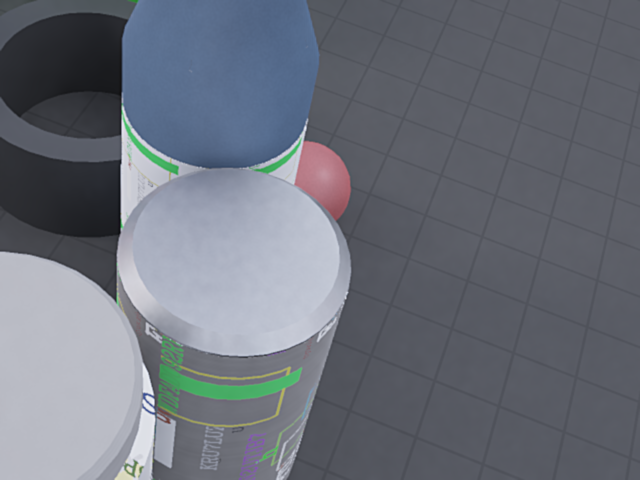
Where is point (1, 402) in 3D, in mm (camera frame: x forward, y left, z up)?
(217, 70, -36)

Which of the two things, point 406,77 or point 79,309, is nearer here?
point 79,309

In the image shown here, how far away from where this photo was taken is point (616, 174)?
49.7 centimetres

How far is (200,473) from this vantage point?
317mm

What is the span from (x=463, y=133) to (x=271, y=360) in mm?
261

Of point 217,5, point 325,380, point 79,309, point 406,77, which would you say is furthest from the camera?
point 406,77

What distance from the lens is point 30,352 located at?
0.740 feet

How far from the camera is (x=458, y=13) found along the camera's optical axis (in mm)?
556

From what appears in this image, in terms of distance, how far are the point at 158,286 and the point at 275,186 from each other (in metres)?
0.050

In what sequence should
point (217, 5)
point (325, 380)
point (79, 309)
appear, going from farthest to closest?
point (325, 380) → point (217, 5) → point (79, 309)

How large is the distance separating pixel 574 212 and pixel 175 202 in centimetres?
25.2

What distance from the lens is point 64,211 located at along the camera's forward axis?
0.408m

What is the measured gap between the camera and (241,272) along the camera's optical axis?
27.2cm

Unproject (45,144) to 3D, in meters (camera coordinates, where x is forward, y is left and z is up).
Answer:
(0.386, 0.107, 0.037)

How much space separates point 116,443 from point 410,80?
0.338 metres

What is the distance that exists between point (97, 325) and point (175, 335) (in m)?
0.032

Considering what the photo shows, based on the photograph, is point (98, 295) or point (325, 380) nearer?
point (98, 295)

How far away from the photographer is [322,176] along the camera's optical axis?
0.414 meters

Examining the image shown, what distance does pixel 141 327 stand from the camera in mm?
269

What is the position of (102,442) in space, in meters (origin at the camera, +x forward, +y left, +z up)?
(0.215, 0.047, -0.044)

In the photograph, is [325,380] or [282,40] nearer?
[282,40]

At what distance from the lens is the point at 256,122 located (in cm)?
29.1

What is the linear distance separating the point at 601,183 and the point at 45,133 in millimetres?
267
